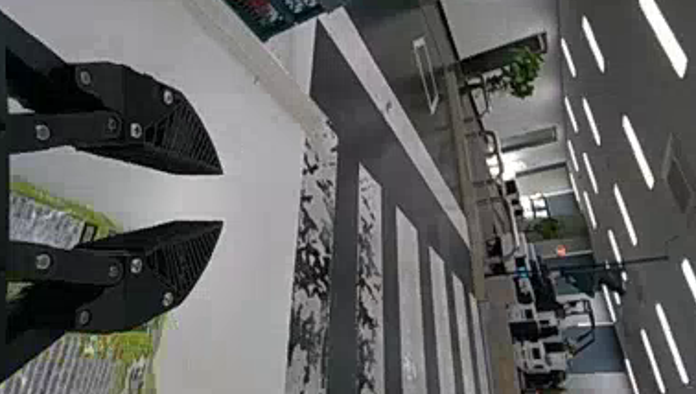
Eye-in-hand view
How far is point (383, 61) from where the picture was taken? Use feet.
13.7 feet

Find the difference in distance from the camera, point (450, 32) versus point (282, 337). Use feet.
32.0 feet

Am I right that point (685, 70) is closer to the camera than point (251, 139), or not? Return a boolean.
false

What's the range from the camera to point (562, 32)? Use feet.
31.0 feet

